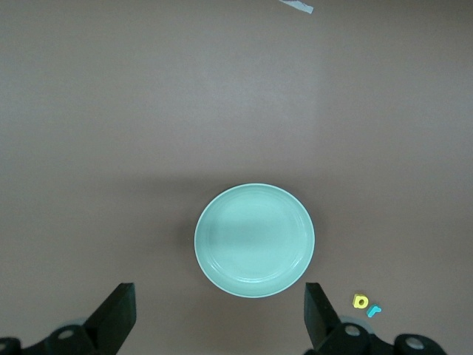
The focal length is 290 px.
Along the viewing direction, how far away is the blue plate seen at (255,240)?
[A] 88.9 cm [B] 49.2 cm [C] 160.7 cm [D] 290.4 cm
B
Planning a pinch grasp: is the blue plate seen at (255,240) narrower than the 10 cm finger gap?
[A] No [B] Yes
A
